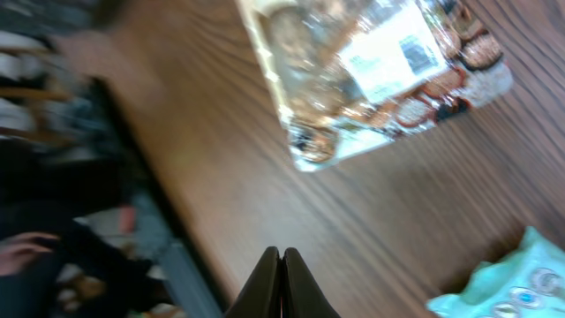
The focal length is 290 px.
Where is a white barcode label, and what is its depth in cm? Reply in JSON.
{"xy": [391, 57], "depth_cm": 17.8}
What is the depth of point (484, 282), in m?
0.184
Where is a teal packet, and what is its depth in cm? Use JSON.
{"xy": [515, 287], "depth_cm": 17.1}
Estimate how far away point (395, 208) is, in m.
0.217
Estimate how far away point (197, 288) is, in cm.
33.3
